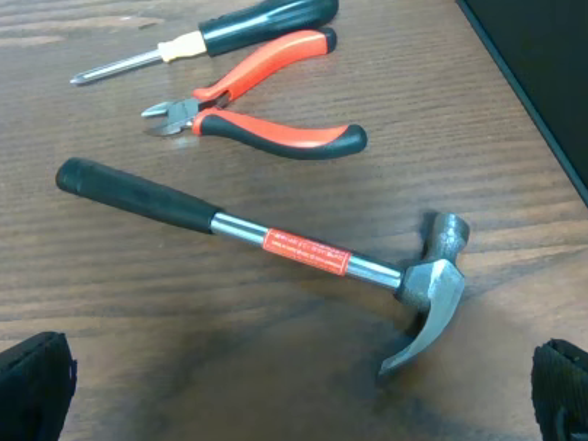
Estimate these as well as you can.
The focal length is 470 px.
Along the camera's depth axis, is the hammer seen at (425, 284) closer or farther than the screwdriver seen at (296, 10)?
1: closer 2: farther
1
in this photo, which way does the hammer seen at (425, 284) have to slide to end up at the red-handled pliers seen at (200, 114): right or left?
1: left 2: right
1
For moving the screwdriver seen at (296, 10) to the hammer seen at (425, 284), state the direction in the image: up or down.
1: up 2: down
2
